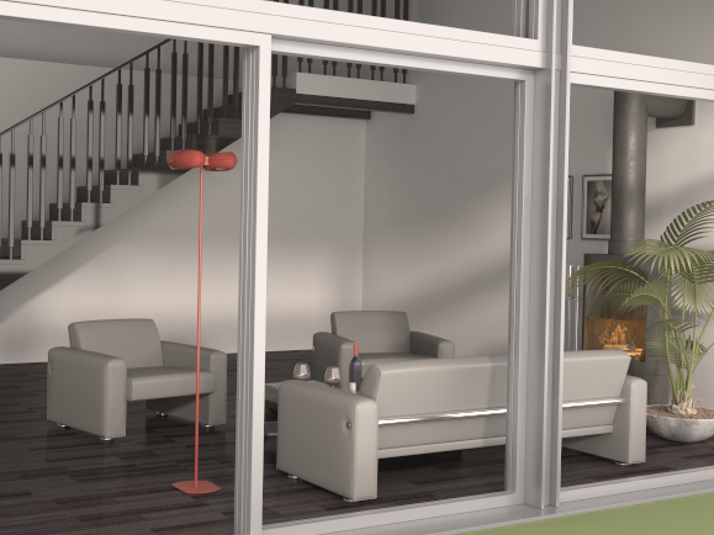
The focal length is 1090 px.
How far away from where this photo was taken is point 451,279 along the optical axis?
11472mm

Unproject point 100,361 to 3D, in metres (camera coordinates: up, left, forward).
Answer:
(-0.61, 1.65, 7.01)

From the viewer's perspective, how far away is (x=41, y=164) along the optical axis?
986 centimetres

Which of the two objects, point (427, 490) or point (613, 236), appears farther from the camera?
point (613, 236)

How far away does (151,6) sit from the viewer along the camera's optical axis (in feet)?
14.2

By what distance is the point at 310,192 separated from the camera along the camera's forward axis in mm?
12506

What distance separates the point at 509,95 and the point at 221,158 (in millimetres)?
5574

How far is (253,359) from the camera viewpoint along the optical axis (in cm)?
464

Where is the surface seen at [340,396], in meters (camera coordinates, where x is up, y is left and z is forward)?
(-0.66, 0.08, 5.65)

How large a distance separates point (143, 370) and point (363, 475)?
2396 mm

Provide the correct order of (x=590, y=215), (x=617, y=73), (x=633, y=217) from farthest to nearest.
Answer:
(x=590, y=215) → (x=633, y=217) → (x=617, y=73)

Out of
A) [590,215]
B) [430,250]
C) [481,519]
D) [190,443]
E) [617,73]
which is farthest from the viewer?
[430,250]

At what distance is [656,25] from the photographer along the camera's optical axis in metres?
9.11

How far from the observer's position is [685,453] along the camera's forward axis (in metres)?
7.08

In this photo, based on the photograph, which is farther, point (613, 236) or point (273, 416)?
point (613, 236)

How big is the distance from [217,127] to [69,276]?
7.03 ft

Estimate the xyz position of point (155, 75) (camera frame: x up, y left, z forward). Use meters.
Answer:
(1.84, 1.93, 10.44)

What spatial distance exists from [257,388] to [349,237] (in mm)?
8221

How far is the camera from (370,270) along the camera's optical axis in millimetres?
12788

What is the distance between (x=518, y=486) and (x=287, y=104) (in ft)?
21.2

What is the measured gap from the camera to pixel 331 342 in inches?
337

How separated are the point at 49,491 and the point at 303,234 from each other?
23.1 feet
